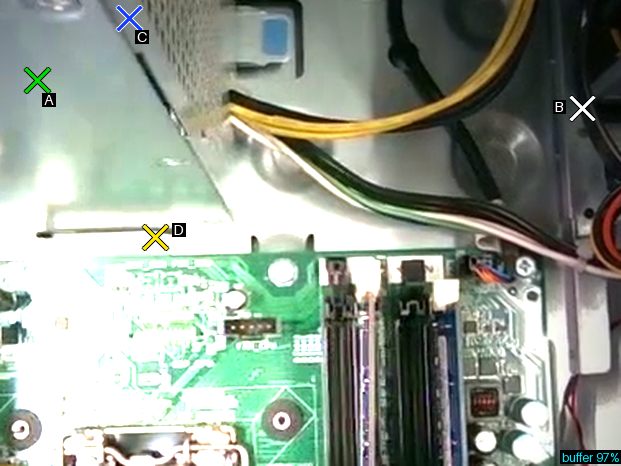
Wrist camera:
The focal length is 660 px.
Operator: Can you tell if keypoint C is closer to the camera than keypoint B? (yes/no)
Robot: yes
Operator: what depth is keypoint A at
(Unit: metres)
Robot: ~0.090 m
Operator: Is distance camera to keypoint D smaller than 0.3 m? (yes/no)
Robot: yes
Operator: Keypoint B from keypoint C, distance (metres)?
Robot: ~0.106 m
